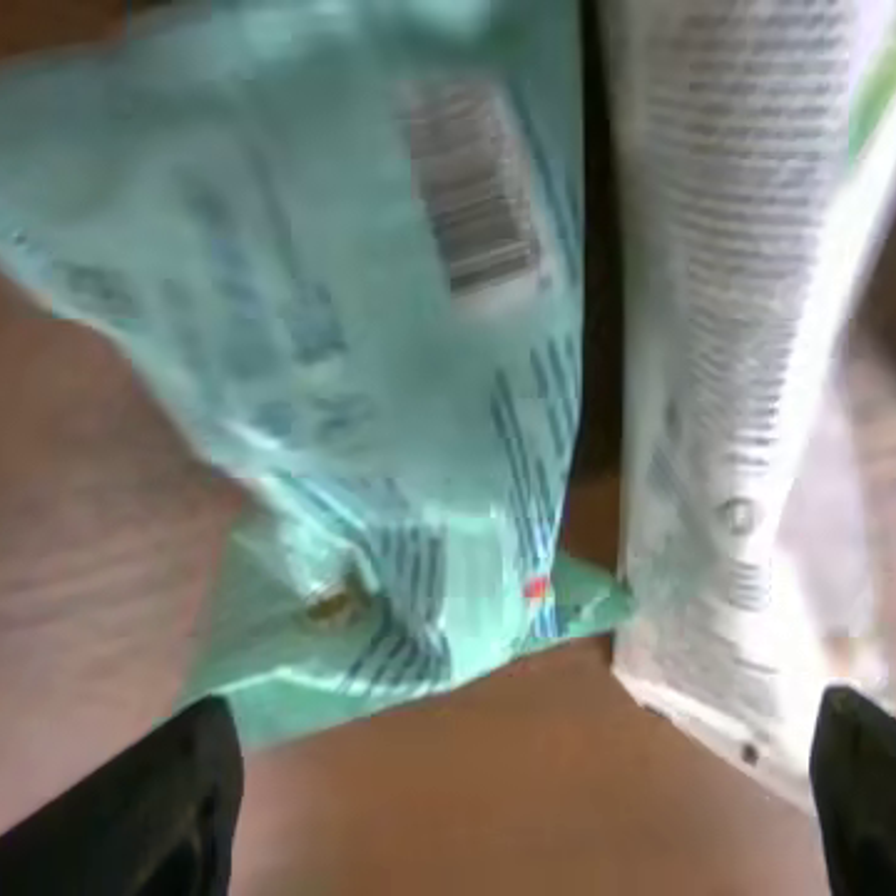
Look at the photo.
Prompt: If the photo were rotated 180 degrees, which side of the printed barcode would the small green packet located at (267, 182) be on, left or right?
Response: right

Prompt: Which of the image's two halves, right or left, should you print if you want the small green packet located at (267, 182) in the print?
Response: left

